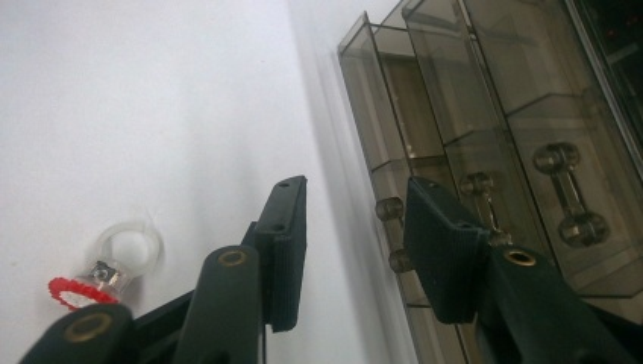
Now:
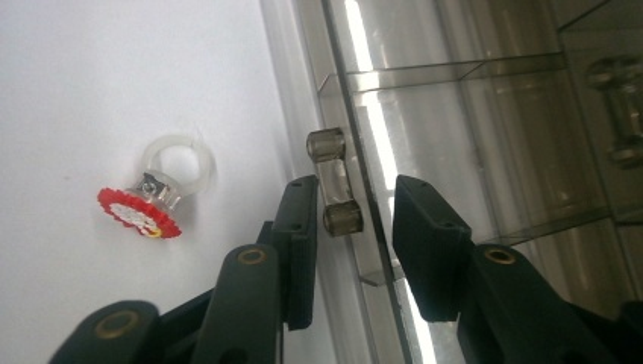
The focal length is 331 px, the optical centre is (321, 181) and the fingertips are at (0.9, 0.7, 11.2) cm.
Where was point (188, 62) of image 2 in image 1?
[145, 156]
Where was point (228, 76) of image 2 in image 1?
[180, 168]
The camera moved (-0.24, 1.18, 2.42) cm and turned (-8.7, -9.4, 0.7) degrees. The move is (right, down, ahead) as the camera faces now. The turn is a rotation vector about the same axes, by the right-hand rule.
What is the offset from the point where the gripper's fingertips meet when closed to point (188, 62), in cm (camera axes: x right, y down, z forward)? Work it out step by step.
Match in image 1: (145, 156)
Lens distortion: small
With the camera's turn undone = (145, 156) rotated by (8.7, 9.4, -0.7) degrees = (206, 110)
Disparity in y = 110 - 62 = 48 px
Pixels from centre = 110 - 181 = -71 px
Depth = (focal length * move down - pixels from centre * move ahead) / disparity = (331 * 1.18 - (-71) * 2.42) / 48 = (390.58 - (-171.82)) / 48 = 562.4 / 48 = 11.7 cm
Right of the camera = (x - centre x) * depth / focal length = (188 - 321) * 11.7 / 331 = -4.7 cm
Down from the camera = (y - centre y) * depth / focal length = (62 - 181) * 11.7 / 331 = -4.2 cm
Offset = (right, down, depth) - fingertips = (-4.7, -4.2, 11.7) - (0.9, 0.7, 11.2) = (-5.6, -4.9, 0.5) cm
Between the fingers? no
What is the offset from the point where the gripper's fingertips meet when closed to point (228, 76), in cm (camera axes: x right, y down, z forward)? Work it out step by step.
Match in image 1: (180, 168)
Lens distortion: small
With the camera's turn undone = (180, 168) rotated by (8.7, 9.4, -0.7) degrees = (238, 120)
Disparity in y = 120 - 76 = 44 px
Pixels from centre = 120 - 181 = -61 px
Depth = (focal length * move down - pixels from centre * move ahead) / disparity = (331 * 1.18 - (-61) * 2.42) / 44 = (390.58 - (-147.62)) / 44 = 538.2 / 44 = 12.2 cm
Right of the camera = (x - centre x) * depth / focal length = (228 - 321) * 12.2 / 331 = -3.4 cm
Down from the camera = (y - centre y) * depth / focal length = (76 - 181) * 12.2 / 331 = -3.9 cm
Offset = (right, down, depth) - fingertips = (-3.4, -3.9, 12.2) - (0.9, 0.7, 11.2) = (-4.3, -4.6, 1.0) cm
Between the fingers? no
